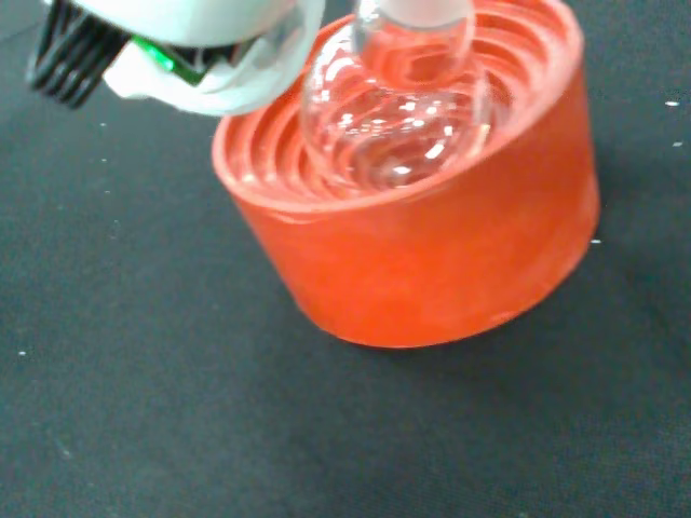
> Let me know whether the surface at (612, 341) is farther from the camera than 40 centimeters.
No
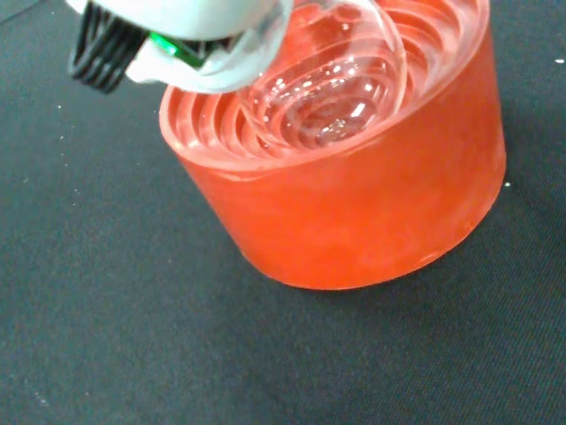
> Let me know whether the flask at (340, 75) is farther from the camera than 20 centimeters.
No
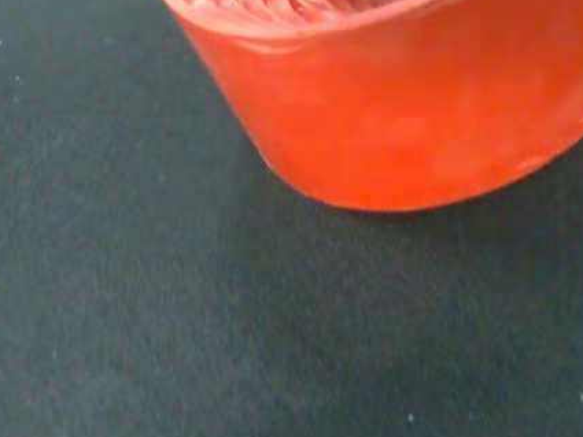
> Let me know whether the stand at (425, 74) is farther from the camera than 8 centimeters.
Yes
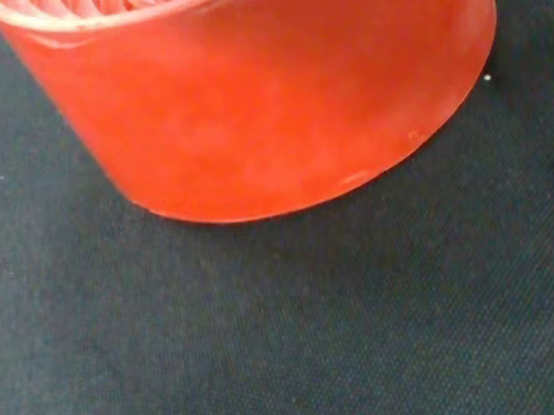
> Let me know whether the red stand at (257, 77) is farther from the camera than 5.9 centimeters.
Yes
